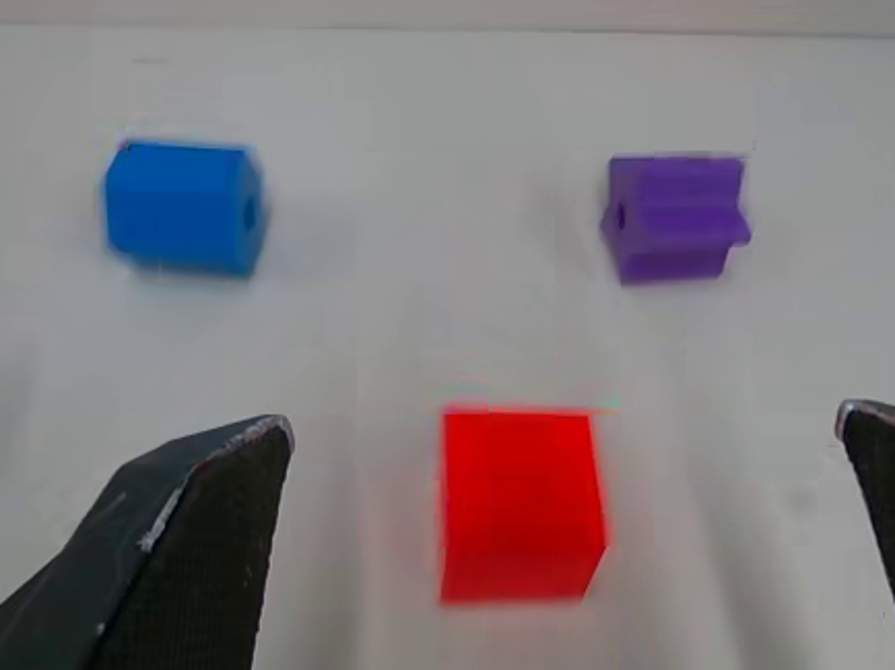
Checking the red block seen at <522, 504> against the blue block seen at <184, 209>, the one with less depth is the red block.
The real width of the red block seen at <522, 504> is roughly 1.2 in.
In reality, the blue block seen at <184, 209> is 1.5 in wide.
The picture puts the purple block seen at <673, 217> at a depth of 8.3 in.
